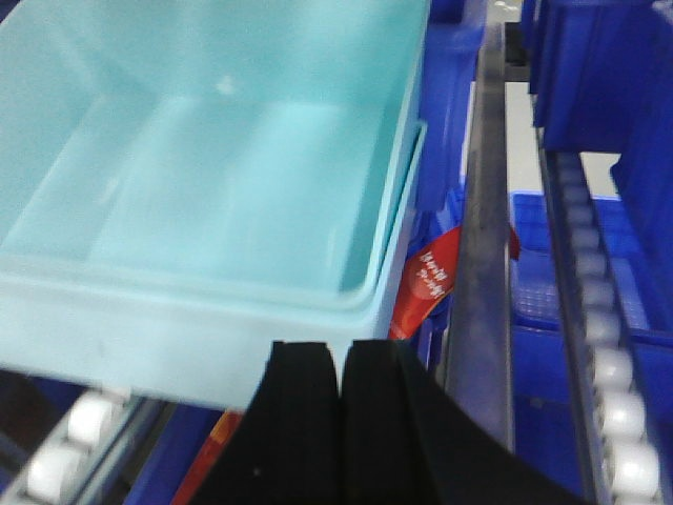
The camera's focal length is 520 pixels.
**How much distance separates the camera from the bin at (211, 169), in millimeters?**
429

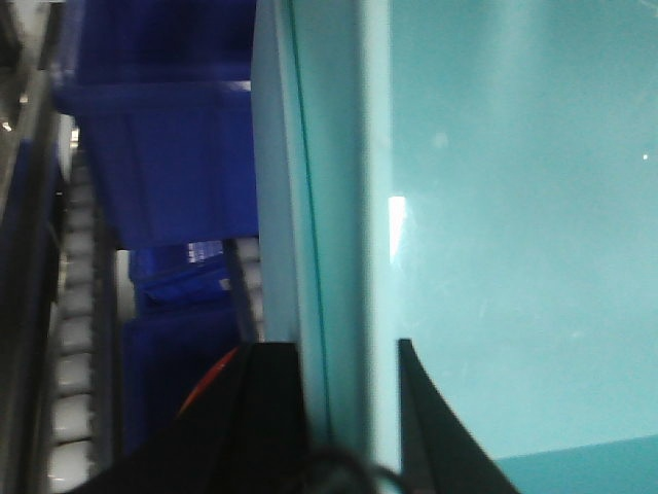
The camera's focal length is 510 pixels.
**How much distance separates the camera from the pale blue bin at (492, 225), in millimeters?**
207

